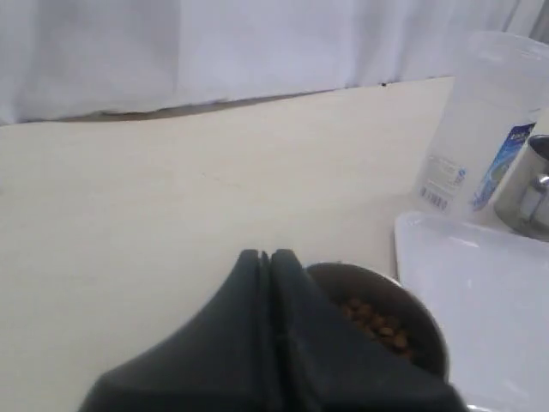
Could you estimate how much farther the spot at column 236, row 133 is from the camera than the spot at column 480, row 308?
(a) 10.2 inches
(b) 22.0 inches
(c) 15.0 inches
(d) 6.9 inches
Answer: d
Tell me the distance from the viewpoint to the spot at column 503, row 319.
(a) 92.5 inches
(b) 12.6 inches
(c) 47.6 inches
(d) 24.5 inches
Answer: b
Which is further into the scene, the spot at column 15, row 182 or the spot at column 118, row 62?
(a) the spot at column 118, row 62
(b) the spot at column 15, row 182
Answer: a
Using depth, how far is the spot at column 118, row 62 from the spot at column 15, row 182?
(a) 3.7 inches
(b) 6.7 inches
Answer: b
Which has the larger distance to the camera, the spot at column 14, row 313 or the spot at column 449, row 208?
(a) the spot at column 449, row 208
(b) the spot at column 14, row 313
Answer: a
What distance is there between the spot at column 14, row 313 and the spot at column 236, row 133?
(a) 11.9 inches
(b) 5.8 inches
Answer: a
